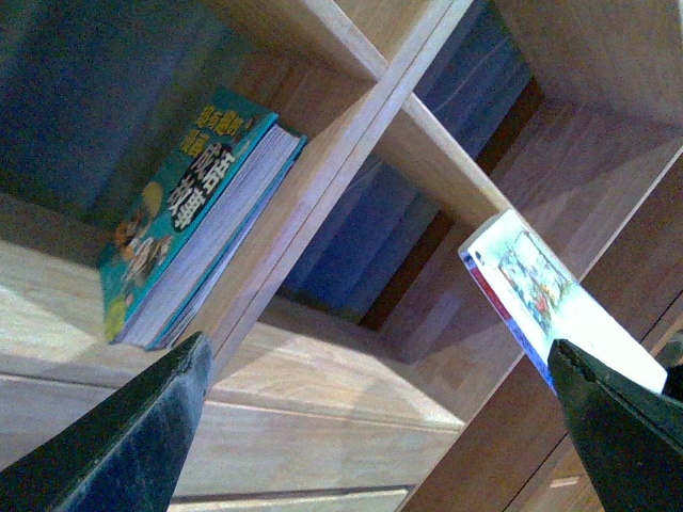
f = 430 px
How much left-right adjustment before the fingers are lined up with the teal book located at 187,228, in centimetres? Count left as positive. +14.1
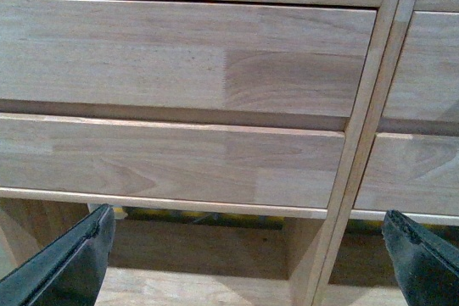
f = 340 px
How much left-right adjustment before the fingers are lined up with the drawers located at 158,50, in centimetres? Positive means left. +7.9
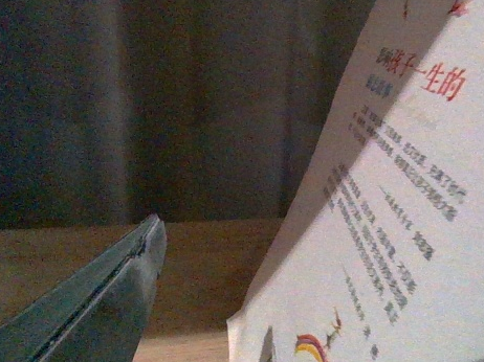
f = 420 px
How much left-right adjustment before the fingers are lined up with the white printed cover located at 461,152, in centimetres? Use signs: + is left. -2.5
